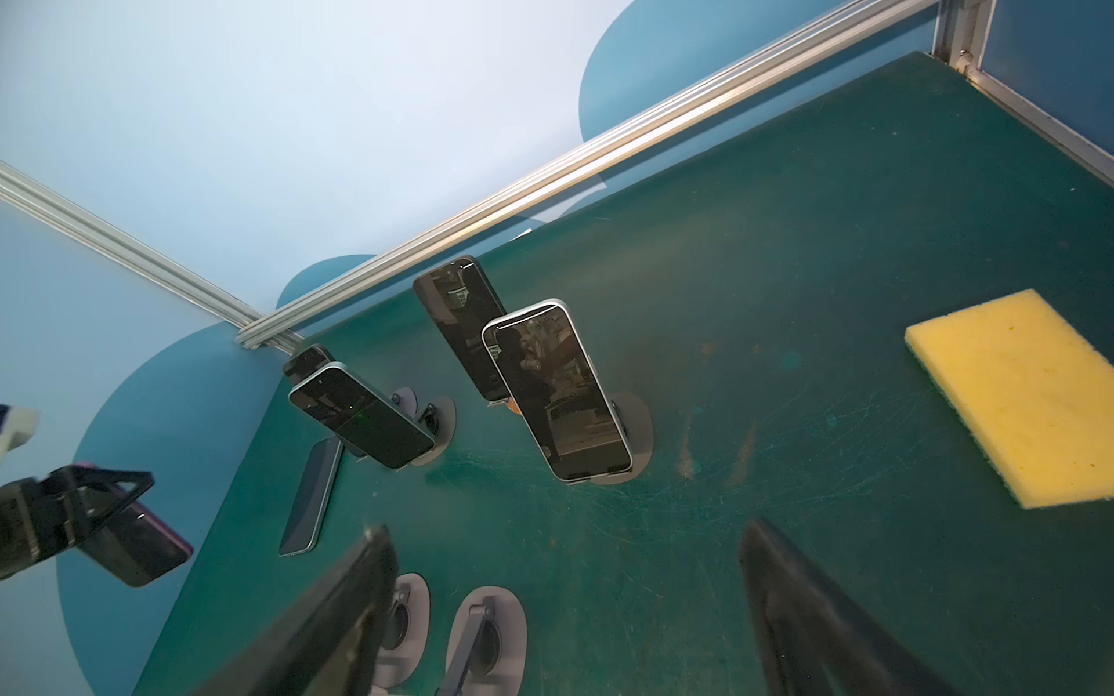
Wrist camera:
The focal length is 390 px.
Q1. If you covered the half of the photo that doesn't show the yellow sponge, which half would stay visible, right or left?
A1. Right

Q2. A helper must lay a rope straight from the camera to one object. Which requires the shortest rope, the dark phone located at (458, 298) or the yellow sponge?
A2. The yellow sponge

Q3. Cutting the print down the middle and keeping only the left piece, would you still have most of the white-rimmed phone located at (331, 395)?
A3. Yes

Q4. Would denying that the dark phone located at (458, 298) is to the left of the yellow sponge be a mistake?
A4. Yes

Q5. Someone sees this photo reflected in a mirror. Which half, right or left, should they look at to find the white-rimmed phone located at (331, 395)?
A5. Right

Q6. In 'the white-rimmed phone located at (331, 395) is ___ the camera than the yellow sponge', which phrase, farther from or closer to, would make the sentence right?
A6. Farther from

